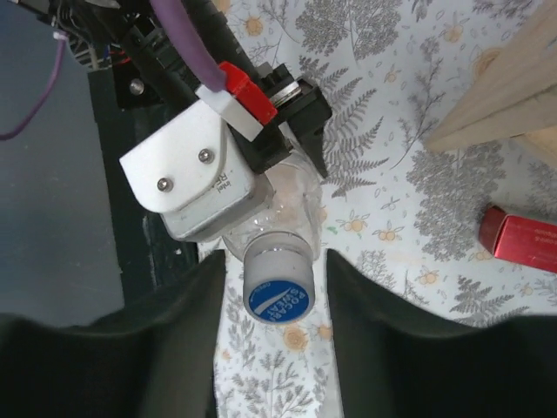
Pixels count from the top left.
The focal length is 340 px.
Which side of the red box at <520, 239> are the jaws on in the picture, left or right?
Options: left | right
left
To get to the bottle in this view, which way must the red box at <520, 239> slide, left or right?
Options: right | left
left
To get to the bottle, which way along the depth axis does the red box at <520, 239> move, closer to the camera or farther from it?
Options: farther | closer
closer
